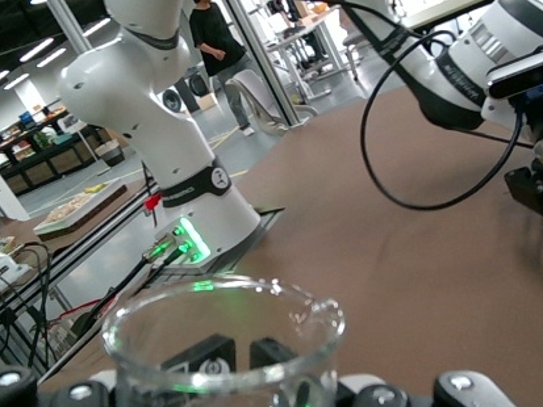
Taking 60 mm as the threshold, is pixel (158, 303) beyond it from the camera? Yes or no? yes
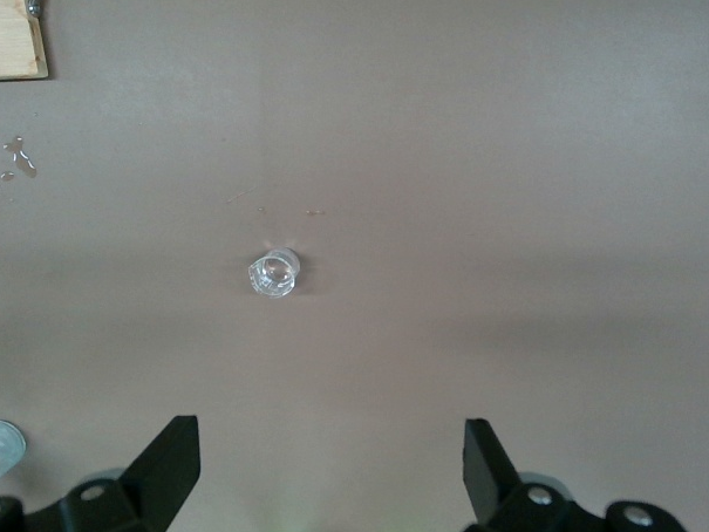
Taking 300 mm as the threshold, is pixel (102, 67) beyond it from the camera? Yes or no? yes
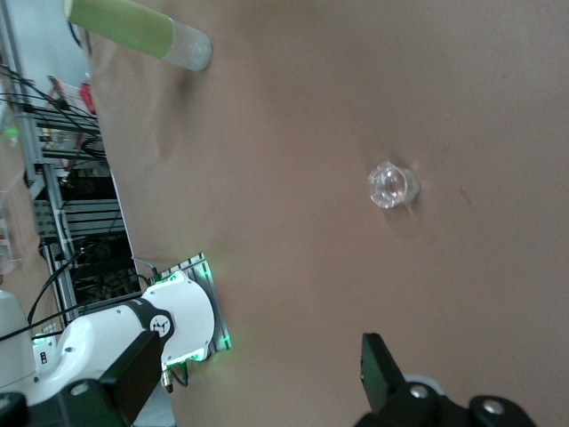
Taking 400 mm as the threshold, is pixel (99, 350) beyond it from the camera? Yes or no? yes
